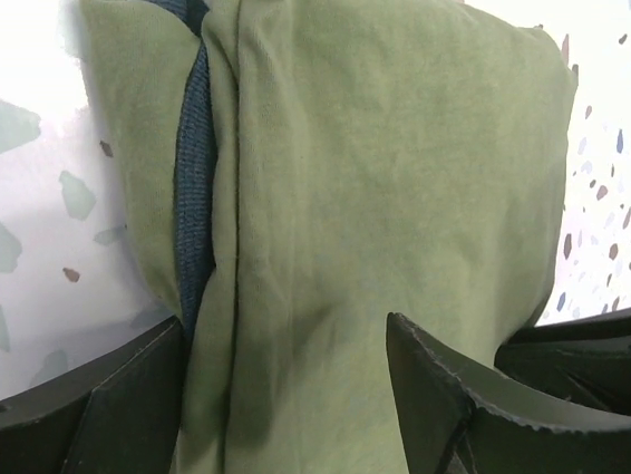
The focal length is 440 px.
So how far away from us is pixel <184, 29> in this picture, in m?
0.120 m
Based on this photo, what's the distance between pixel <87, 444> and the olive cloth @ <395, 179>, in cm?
13.3 cm
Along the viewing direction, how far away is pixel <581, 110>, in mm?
296 mm
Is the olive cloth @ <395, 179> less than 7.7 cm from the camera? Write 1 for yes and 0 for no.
0
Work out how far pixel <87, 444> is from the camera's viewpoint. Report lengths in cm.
7.4 cm
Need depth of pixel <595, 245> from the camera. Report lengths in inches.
14.1 in
